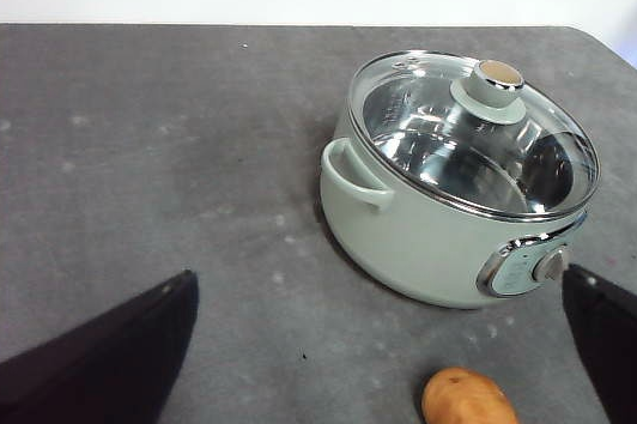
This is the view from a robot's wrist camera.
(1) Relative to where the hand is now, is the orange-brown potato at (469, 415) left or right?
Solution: right
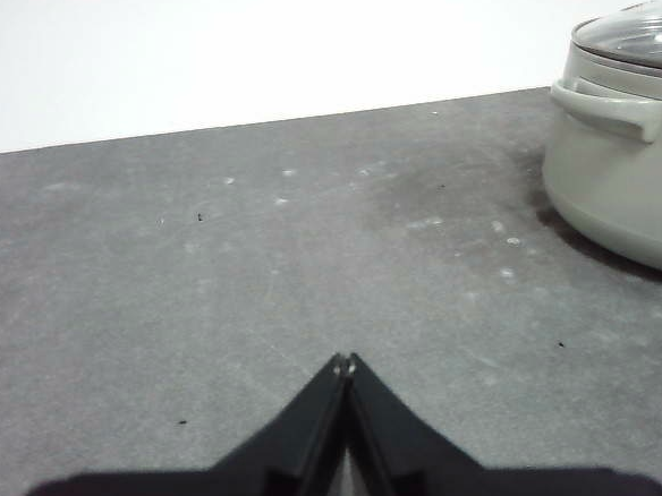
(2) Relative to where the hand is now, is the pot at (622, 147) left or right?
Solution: right
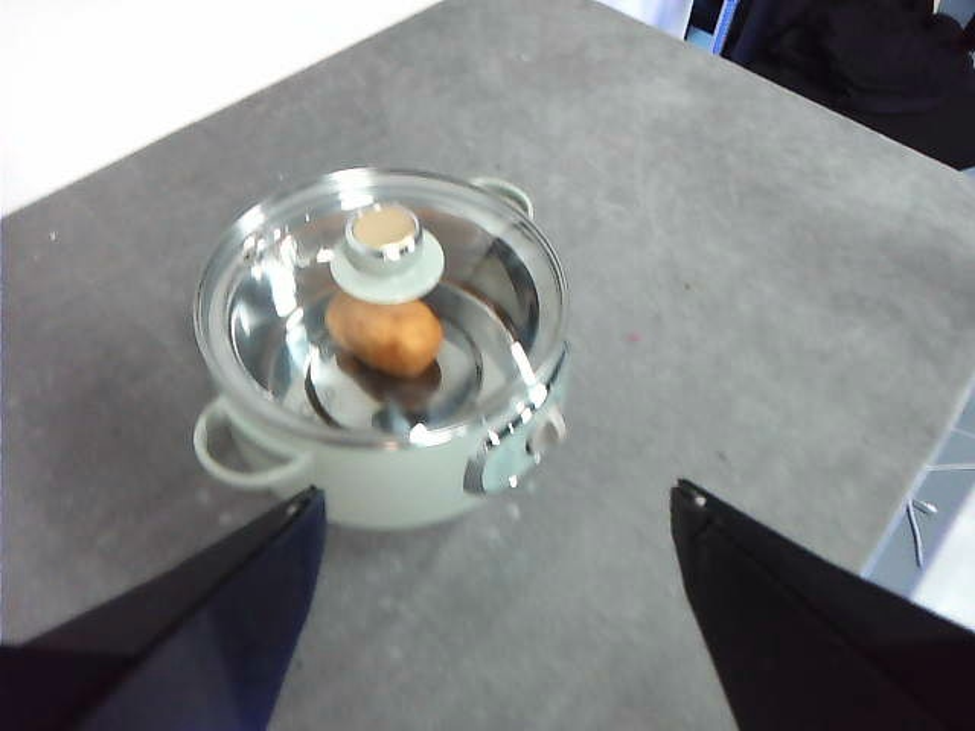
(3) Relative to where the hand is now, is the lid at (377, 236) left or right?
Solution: left
